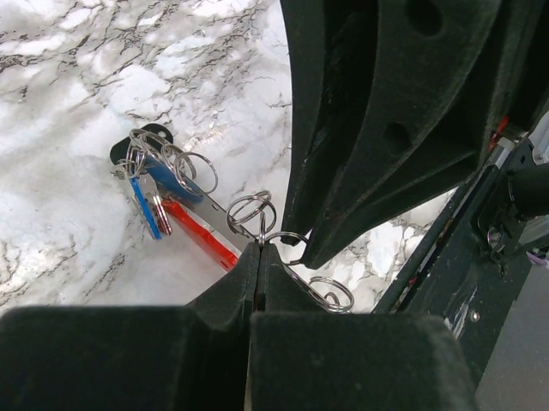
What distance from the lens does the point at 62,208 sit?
0.201 m

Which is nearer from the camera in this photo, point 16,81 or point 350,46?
point 350,46

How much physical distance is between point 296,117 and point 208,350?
87 millimetres

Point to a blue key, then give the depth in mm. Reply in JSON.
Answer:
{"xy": [143, 208], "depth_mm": 212}

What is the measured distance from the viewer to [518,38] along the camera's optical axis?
0.062 metres

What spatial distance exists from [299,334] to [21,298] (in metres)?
0.213

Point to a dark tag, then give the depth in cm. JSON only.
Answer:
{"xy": [158, 132], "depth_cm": 23.3}

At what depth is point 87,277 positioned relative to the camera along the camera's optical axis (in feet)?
0.659

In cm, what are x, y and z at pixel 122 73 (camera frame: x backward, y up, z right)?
(-23.1, 9.5, -10.7)

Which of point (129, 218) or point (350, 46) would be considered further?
point (129, 218)

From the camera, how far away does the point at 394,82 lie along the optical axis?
7.6cm

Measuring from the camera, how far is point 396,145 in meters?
0.090

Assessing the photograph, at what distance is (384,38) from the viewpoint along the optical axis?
0.230 feet

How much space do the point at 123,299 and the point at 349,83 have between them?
0.601ft

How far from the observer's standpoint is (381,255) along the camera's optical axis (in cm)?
31.5

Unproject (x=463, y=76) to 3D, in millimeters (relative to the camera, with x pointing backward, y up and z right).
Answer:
(-64, 26, 36)

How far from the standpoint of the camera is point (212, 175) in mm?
250

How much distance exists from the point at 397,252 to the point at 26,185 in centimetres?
30.0

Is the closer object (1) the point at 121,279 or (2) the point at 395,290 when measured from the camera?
(1) the point at 121,279
